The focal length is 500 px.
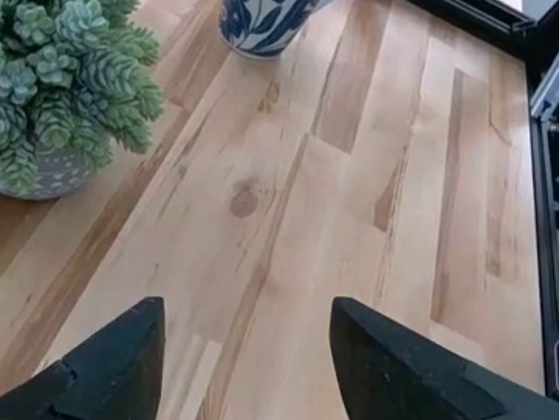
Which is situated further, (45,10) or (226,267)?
(226,267)

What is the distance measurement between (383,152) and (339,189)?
0.242 ft

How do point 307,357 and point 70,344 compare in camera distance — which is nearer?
point 70,344

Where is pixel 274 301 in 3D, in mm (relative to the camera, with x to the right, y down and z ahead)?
(-4, 59, 326)

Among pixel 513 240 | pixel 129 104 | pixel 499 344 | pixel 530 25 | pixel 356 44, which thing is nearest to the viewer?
pixel 129 104

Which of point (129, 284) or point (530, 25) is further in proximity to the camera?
point (530, 25)

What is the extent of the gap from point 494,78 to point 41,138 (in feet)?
1.796

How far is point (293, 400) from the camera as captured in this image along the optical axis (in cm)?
29.2

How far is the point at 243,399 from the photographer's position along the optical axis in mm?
280

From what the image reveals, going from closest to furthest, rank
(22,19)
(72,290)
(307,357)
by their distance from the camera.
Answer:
(22,19) < (72,290) < (307,357)

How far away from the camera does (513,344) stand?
390 millimetres

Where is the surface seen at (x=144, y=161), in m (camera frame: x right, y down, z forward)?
(-0.095, -0.034, 0.346)

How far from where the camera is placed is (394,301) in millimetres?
367

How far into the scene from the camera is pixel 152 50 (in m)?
0.272

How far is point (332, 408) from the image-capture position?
300mm

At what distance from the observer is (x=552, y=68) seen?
0.627 m

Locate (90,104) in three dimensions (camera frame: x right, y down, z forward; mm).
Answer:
(-92, -51, 236)

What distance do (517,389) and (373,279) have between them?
0.992ft

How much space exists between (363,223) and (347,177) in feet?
0.147

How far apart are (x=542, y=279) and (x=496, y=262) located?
46 millimetres

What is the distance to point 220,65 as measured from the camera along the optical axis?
440 millimetres

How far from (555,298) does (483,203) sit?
3.77 inches

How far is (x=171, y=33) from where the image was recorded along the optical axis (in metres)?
0.438
